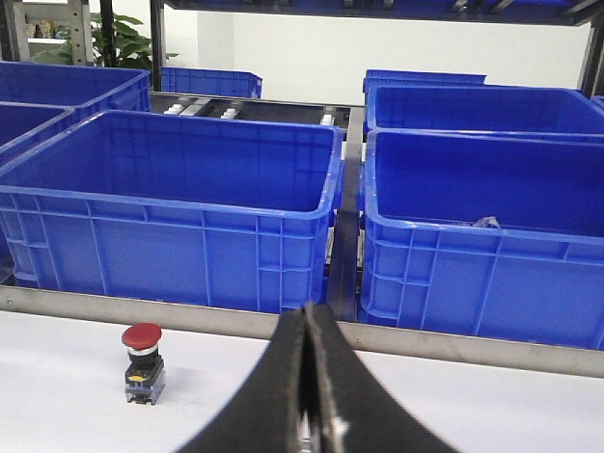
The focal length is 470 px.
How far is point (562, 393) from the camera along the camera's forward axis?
539 millimetres

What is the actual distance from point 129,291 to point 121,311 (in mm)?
28

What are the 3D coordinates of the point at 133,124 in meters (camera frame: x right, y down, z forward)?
(-0.295, -0.178, 0.830)

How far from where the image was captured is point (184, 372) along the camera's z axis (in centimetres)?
54.2

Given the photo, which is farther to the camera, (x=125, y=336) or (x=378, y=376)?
(x=378, y=376)

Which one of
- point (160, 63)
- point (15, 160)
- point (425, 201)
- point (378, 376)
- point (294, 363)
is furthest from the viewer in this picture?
point (160, 63)

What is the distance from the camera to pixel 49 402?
0.492 m

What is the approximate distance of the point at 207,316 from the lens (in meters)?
0.608

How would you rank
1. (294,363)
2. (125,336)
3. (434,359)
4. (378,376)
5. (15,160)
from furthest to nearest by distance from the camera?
1. (15,160)
2. (434,359)
3. (378,376)
4. (125,336)
5. (294,363)

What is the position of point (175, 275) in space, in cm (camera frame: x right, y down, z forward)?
(-16.0, 6.1, 59.9)

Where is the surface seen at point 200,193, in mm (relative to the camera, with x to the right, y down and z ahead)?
(-187, -61, 871)

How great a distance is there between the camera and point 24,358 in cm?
55.4

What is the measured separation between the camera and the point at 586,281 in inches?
20.56

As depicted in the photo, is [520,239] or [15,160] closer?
[520,239]

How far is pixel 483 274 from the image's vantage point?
1.751ft

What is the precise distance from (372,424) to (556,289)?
1.766 feet

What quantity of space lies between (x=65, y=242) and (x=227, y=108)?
0.956 m

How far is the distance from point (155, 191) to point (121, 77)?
0.400 m

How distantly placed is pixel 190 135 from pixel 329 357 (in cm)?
78.4

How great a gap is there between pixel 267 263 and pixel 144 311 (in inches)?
7.19

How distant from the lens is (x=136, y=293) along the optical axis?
0.624 m

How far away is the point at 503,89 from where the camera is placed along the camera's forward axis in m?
1.023

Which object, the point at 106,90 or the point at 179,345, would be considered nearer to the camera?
the point at 179,345
